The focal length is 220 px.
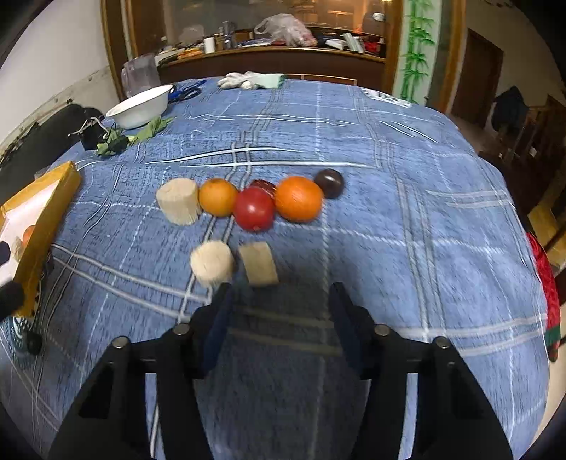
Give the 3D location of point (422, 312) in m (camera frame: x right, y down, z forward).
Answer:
(0.093, 0.052, 0.114)

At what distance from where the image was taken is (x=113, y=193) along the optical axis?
19.3 centimetres

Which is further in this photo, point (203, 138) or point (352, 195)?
point (203, 138)

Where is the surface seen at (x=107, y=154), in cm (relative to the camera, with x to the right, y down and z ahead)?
(-27.8, -12.7, 25.1)

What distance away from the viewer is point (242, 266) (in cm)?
14.1

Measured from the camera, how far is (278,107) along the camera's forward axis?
12.70 inches

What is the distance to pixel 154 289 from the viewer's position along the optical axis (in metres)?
0.129

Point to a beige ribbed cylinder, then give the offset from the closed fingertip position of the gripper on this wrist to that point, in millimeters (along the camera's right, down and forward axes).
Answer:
(178, 205), offset (-77, -57, 21)

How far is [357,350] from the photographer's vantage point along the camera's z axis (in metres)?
0.070

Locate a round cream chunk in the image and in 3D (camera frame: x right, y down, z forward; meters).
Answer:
[212, 263], at (-0.040, 0.018, 0.124)

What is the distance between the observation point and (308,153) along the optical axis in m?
0.211

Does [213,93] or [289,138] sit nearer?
[289,138]

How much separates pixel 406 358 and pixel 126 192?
0.872 feet

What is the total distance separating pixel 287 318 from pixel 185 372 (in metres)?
0.073

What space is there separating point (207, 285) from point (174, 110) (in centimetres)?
39.8

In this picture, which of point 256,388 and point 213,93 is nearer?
point 256,388

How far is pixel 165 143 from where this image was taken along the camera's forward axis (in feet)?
0.780

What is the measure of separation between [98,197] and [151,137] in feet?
0.436

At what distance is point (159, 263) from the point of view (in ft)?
0.467

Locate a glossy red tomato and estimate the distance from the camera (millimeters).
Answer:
(254, 209), 146 millimeters
